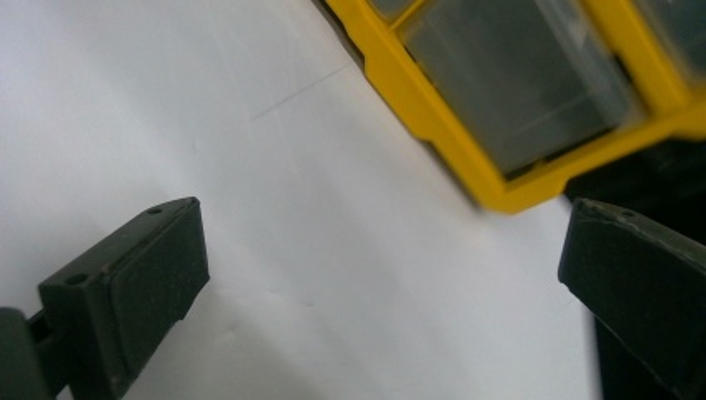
1. Between the spot at (59, 192) and the spot at (455, 120), which is further from where the shot was taken?
spot at (455, 120)
2. Compute the depth of the spot at (377, 174) in camera coordinates. In millimeters, please. No need to be exact. Just the number.
190
3. Q: distance between the spot at (438, 130) and the spot at (455, 120), in millimeters? No need to be exact. Just the number.
13
